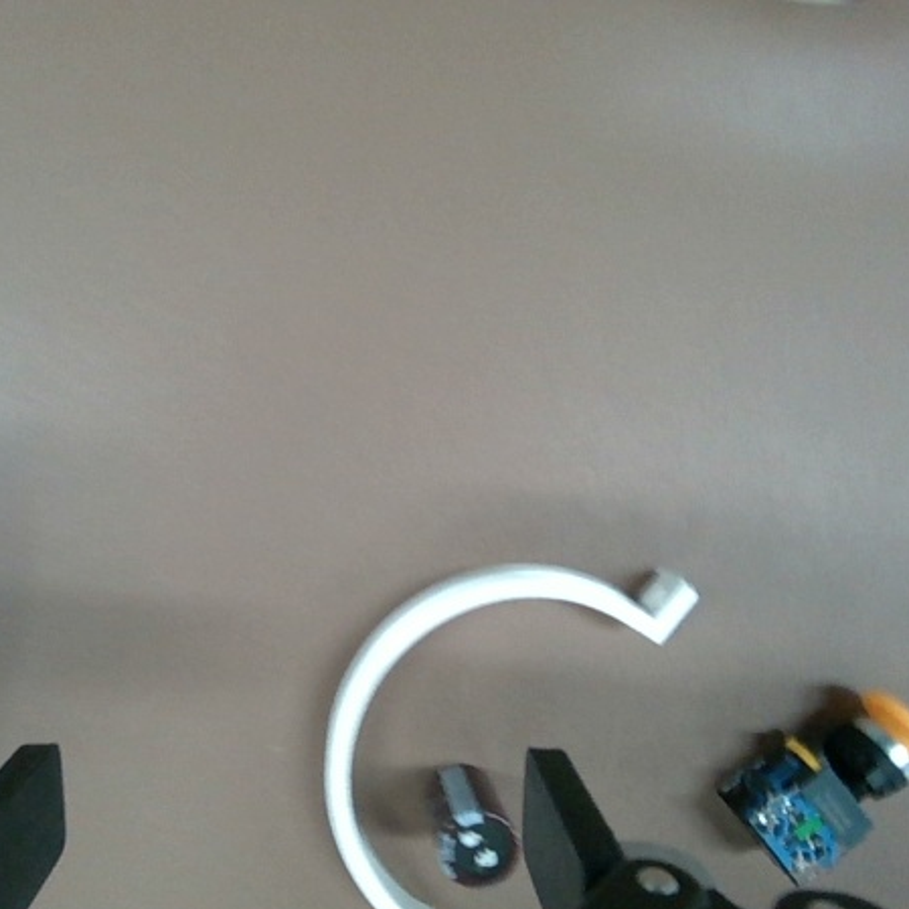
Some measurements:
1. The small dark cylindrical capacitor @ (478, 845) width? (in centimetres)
2.6 cm
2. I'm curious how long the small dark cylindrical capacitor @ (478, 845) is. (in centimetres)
4.6 cm
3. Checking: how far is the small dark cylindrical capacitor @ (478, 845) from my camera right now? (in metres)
0.283 m
